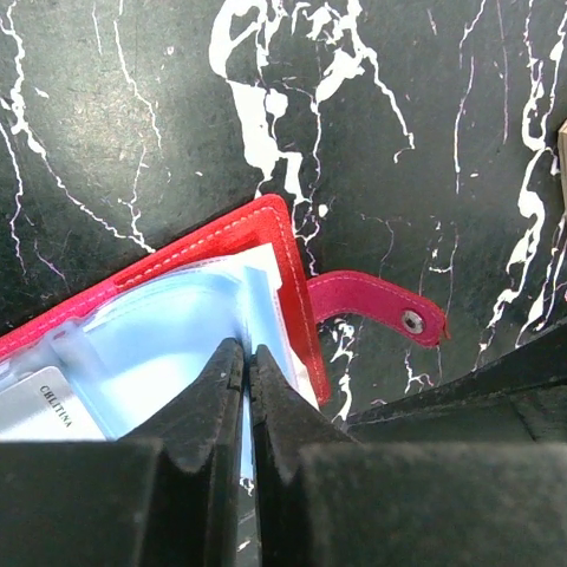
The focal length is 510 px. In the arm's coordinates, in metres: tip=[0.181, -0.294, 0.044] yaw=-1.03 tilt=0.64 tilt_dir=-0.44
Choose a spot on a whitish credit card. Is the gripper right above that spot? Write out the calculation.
Whitish credit card: at (38, 412)
Spot straight below the gripper: (230, 334)
Gap right in the picture ~ -0.057 m
Gap up in the picture ~ -0.012 m
Picture right, in the arm's axes = (cos(yaw), sin(yaw)) = (cos(-1.03), sin(-1.03)) = (0.515, -0.857)
Picture up, in the arm's axes = (-sin(yaw), cos(yaw)) = (0.857, 0.515)
Move = gap right * picture right + gap up * picture up = -0.057 * (0.515, -0.857) + (-0.012) * (0.857, 0.515) = (-0.040, 0.043) m
Goal = tip + move = (0.181, -0.294) + (-0.040, 0.043) = (0.141, -0.251) m
Length of the move = sqrt((-0.040)**2 + 0.043**2) = 0.059 m
Lined up (within 0.02 m)? 0.059 >= 0.02, so no
